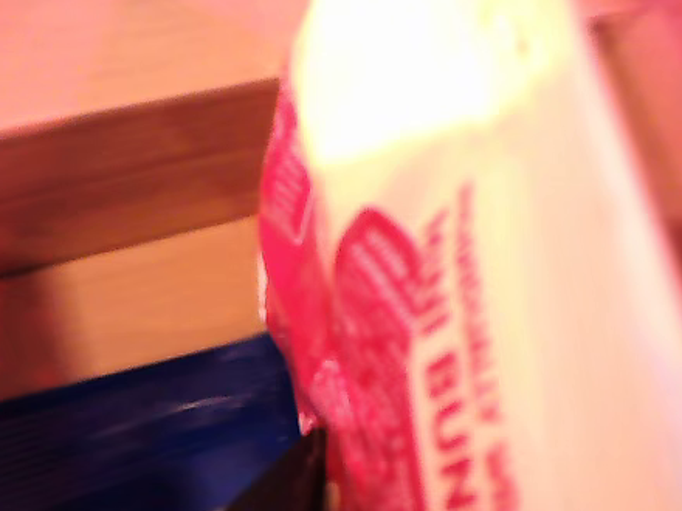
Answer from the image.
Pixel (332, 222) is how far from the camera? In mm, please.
96 millimetres
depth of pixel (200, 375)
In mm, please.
178 millimetres
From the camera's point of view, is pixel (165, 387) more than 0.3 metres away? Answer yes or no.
no
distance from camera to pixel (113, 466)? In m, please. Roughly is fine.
0.17 metres
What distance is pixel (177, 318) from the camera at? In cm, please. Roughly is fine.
18 centimetres
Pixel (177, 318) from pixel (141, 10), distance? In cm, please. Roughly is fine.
8 centimetres
